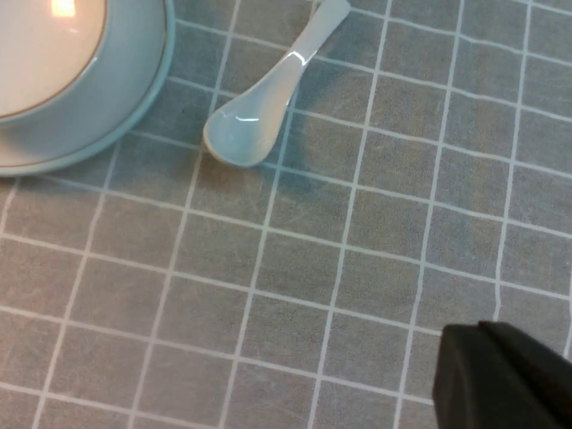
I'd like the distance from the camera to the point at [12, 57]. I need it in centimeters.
27.6 cm
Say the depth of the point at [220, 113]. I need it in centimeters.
31.4 cm
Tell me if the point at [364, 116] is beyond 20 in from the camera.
No
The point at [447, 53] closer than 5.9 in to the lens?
No
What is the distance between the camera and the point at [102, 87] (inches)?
12.1 in
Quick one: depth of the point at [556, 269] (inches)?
13.6 in
